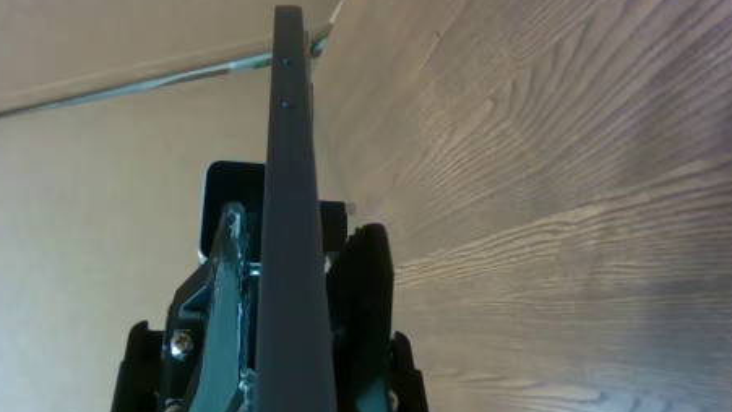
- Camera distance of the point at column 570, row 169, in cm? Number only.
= 44.9
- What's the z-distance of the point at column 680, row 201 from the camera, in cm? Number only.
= 36.8
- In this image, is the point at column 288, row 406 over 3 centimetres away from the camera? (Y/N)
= Y
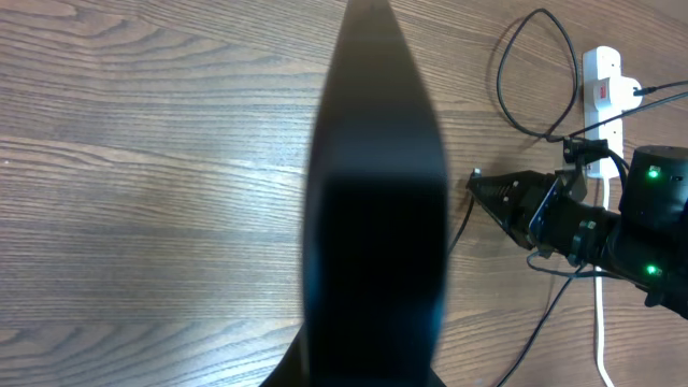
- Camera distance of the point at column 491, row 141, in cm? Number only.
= 48.8
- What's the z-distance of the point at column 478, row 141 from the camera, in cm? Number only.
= 47.9
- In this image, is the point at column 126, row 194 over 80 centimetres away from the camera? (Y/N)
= N
